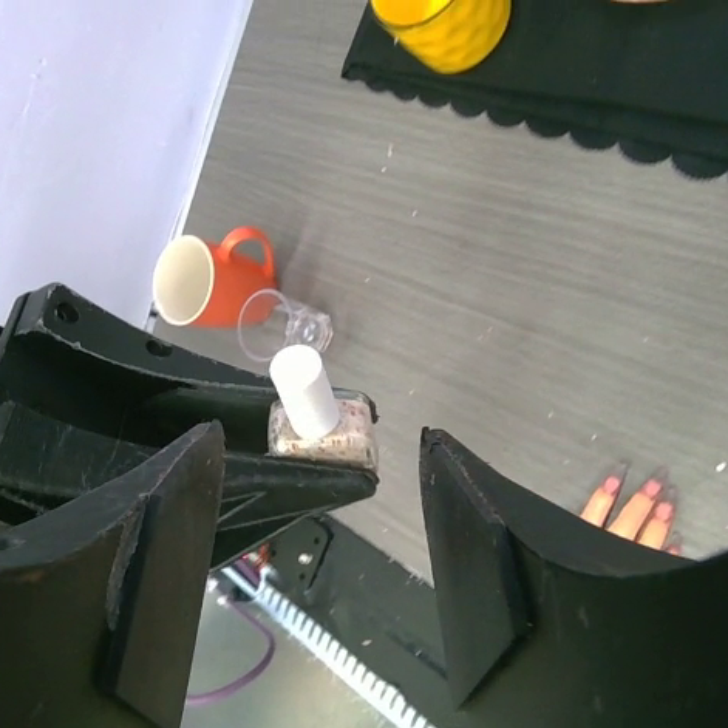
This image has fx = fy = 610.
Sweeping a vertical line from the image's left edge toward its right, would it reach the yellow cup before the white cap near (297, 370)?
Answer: no
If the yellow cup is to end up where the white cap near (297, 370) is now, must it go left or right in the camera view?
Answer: left
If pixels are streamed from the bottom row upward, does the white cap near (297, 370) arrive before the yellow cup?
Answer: yes
